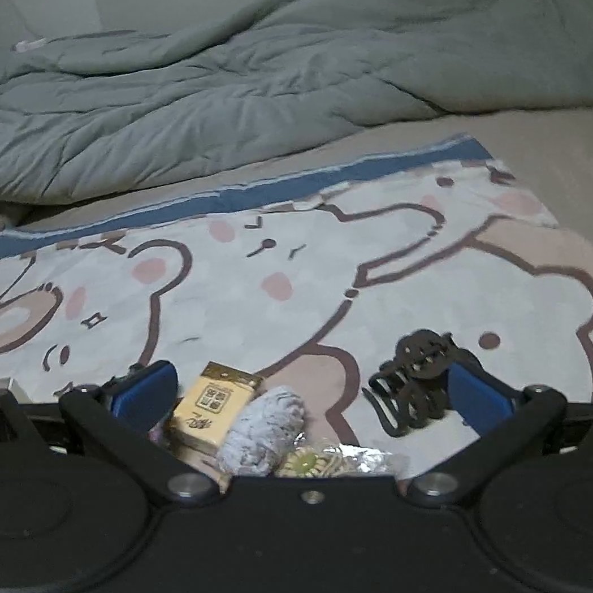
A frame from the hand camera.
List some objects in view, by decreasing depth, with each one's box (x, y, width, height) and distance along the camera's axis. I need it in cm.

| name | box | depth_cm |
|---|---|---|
| gold box | [171, 362, 91, 94] | 29.8 |
| light grey yarn bundle | [216, 386, 89, 89] | 27.3 |
| clear plastic packet | [275, 434, 133, 44] | 25.4 |

